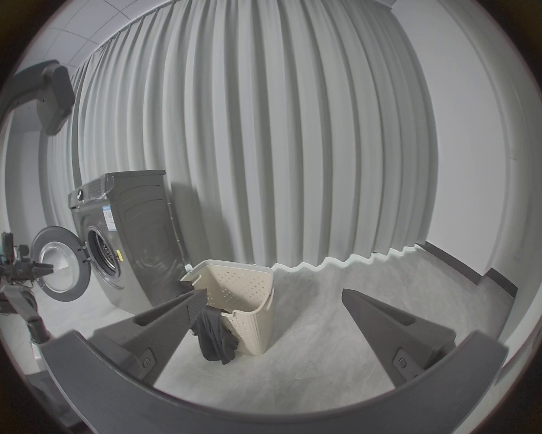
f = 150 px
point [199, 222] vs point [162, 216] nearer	point [162, 216]
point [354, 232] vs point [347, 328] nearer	point [347, 328]
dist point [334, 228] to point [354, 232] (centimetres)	18.2
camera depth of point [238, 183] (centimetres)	94.3
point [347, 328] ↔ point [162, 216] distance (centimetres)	119.2
